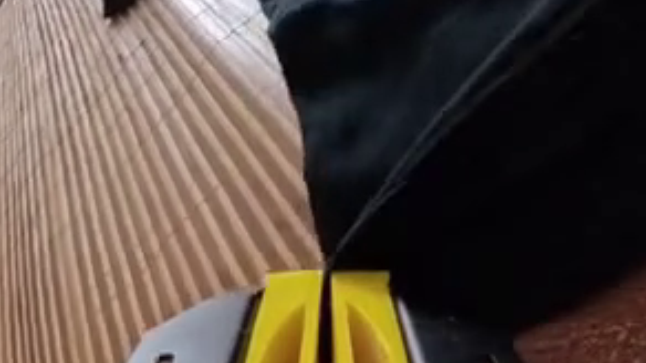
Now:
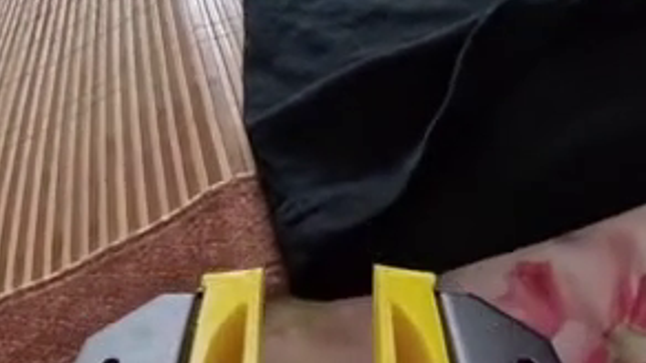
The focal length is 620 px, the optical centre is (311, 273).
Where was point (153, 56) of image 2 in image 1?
[228, 146]
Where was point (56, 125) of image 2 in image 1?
[142, 273]
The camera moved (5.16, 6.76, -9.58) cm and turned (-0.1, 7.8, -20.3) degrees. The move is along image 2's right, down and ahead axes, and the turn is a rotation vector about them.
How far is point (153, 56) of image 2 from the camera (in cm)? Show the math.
Match in image 1: (228, 146)
Lens distortion: too large to triangulate
Depth ≈ 43.9 cm
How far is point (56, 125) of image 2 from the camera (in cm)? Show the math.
Match in image 1: (142, 273)
Lens distortion: too large to triangulate
Depth ≈ 43.9 cm
